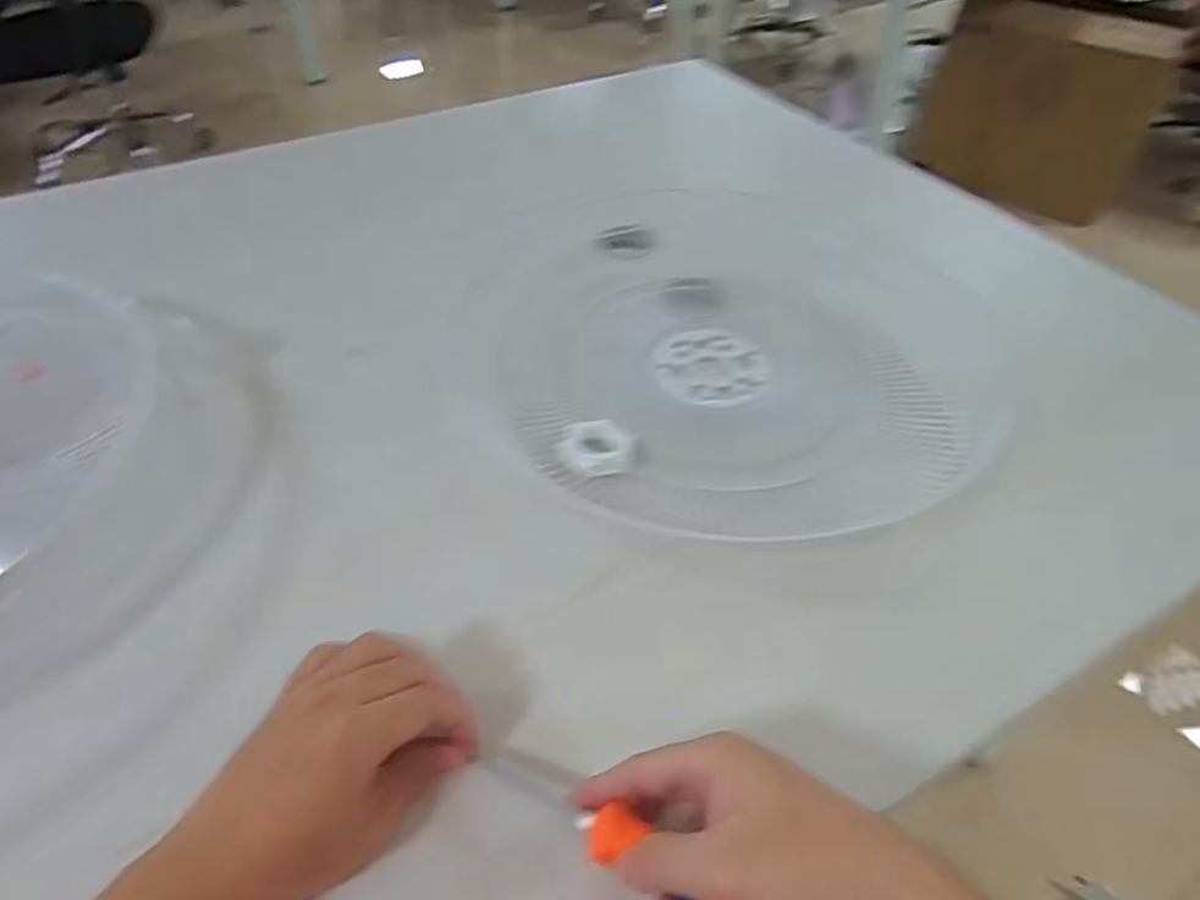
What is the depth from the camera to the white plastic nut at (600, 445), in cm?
56.2
